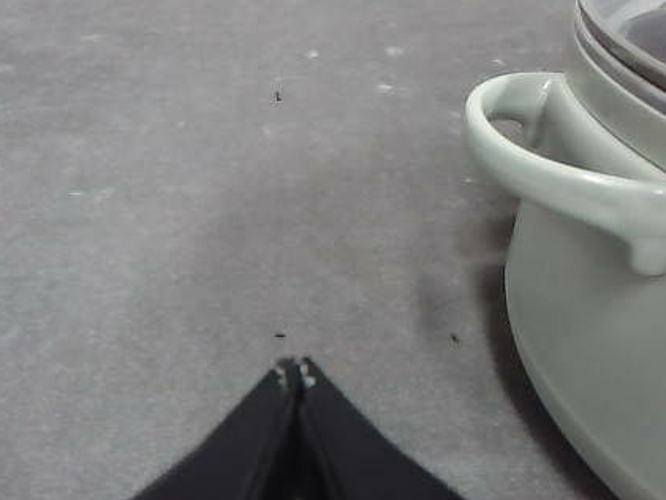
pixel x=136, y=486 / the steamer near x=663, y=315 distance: 0.174m
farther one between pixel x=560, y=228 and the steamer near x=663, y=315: pixel x=560, y=228
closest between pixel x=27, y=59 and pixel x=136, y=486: pixel x=136, y=486
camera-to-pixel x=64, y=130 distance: 0.460m
